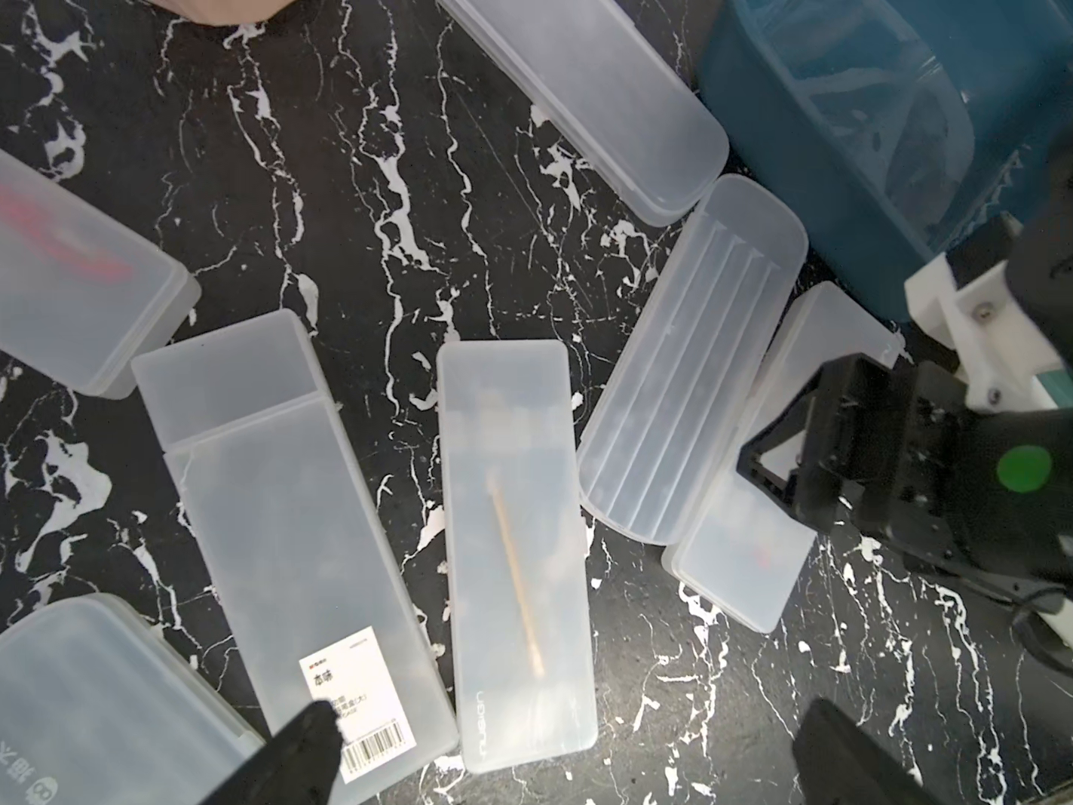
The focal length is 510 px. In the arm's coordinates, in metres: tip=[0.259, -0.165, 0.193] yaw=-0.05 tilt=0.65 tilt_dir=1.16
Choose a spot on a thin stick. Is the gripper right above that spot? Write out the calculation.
Thin stick: at (516, 549)
Where the gripper would land: (487, 597)
Gap right in the image ≈ 0.014 m
Gap up in the image ≈ 0.021 m
Image right, in the arm's axes = (cos(yaw), sin(yaw)) = (cos(-0.05), sin(-0.05)) = (0.999, -0.050)
Image up, in the arm's axes = (-sin(yaw), cos(yaw)) = (0.050, 0.999)
Move = gap right · image right + gap up · image up = 0.014 · (0.999, -0.050) + 0.021 · (0.050, 0.999) = (0.015, 0.020) m
Goal = tip + move = (0.259, -0.165) + (0.015, 0.020) = (0.274, -0.145) m
Distance to move = √(0.015² + 0.020²) = 0.025 m
Lined up (within 0.02 m)? 0.025 ≥ 0.02, so no
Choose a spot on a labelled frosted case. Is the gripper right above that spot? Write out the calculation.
Labelled frosted case: at (304, 549)
Where the gripper would land: (487, 597)
Gap right in the image ≈ -0.083 m
Gap up in the image ≈ 0.023 m
Image right, in the arm's axes = (cos(yaw), sin(yaw)) = (cos(-0.05), sin(-0.05)) = (0.999, -0.050)
Image up, in the arm's axes = (-sin(yaw), cos(yaw)) = (0.050, 0.999)
Move = gap right · image right + gap up · image up = -0.083 · (0.999, -0.050) + 0.023 · (0.050, 0.999) = (-0.082, 0.027) m
Goal = tip + move = (0.259, -0.165) + (-0.082, 0.027) = (0.177, -0.138) m
Distance to move = √((-0.082)² + 0.027²) = 0.086 m
Lined up (within 0.02 m)? 0.086 ≥ 0.02, so no
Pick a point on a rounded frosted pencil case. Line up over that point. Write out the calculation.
Rounded frosted pencil case: at (85, 729)
Where the gripper would land: (487, 597)
Gap right in the image ≈ -0.164 m
Gap up in the image ≈ -0.045 m
Image right, in the arm's axes = (cos(yaw), sin(yaw)) = (cos(-0.05), sin(-0.05)) = (0.999, -0.050)
Image up, in the arm's axes = (-sin(yaw), cos(yaw)) = (0.050, 0.999)
Move = gap right · image right + gap up · image up = -0.164 · (0.999, -0.050) + (-0.045) · (0.050, 0.999) = (-0.166, -0.037) m
Goal = tip + move = (0.259, -0.165) + (-0.166, -0.037) = (0.093, -0.202) m
Distance to move = √((-0.166)² + (-0.037)²) = 0.170 m
Lined up before moving (within 0.02 m)? 0.170 ≥ 0.02, so no
